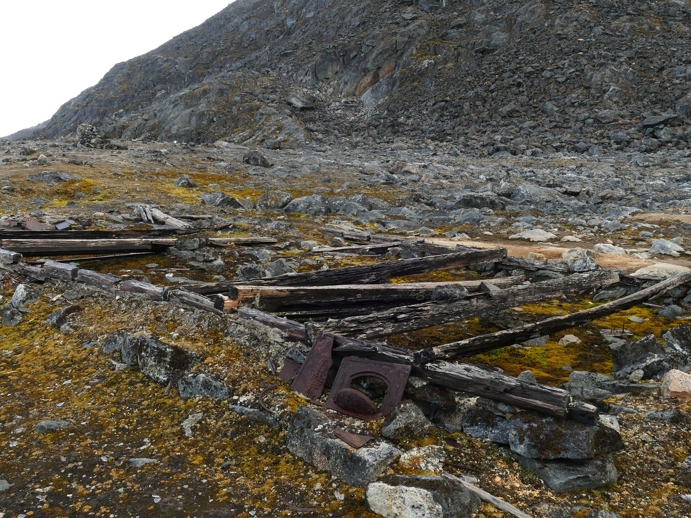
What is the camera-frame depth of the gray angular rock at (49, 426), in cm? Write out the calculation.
Edge pixels: (33, 427), (70, 424)
Actual span across the view ~ 27.1 cm
Span in pixels = sqrt((70 - 33)**2 + (427 - 424)**2) = 37 px
Focal length ~ 470 px
Depth = focal length * actual span / span in pixels = 470 * 27.1 / 37 = 344.2 cm
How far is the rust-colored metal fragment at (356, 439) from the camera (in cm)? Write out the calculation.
Edge pixels: (334, 428), (373, 439)
Actual span across the view ~ 25.3 cm
Span in pixels = sqrt((373 - 334)**2 + (439 - 428)**2) = 41 px
Depth = focal length * actual span / span in pixels = 470 * 25.3 / 41 = 290.0 cm
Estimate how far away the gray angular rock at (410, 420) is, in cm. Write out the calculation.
Edge pixels: (382, 426), (432, 426)
Actual span across the view ~ 32.6 cm
Span in pixels = 432 - 382 = 50 px
Depth = focal length * actual span / span in pixels = 470 * 32.6 / 50 = 306.4 cm
